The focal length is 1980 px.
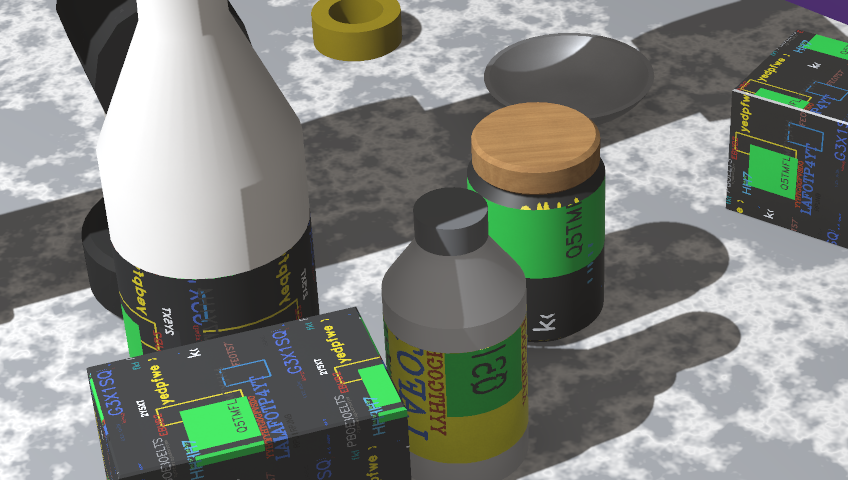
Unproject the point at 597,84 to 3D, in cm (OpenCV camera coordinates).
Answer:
(9.6, -8.6, 110.1)

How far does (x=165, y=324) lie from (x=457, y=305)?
4.84 inches

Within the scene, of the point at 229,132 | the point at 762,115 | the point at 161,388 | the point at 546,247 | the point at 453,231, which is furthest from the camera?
the point at 762,115

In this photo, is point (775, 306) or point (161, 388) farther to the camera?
point (775, 306)

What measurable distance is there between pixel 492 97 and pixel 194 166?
426 millimetres

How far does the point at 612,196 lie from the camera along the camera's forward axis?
101.8 cm

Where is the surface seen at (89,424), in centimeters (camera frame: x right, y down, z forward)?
(-15.0, 8.3, 88.8)

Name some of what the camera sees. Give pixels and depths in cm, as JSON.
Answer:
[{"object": "bottle", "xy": [458, 342], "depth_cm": 79.6}]

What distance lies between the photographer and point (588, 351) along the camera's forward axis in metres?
0.92

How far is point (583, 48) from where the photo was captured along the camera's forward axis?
111.5 cm

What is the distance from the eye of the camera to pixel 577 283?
35.49 inches

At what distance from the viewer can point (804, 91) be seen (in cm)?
95.8

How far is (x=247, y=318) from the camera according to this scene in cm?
73.4

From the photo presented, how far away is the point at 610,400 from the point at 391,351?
120 mm

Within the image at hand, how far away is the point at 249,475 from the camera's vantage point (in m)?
0.64

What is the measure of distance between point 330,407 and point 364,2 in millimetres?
557

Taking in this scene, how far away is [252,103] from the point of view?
2.306 feet

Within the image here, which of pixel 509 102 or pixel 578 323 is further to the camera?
pixel 509 102
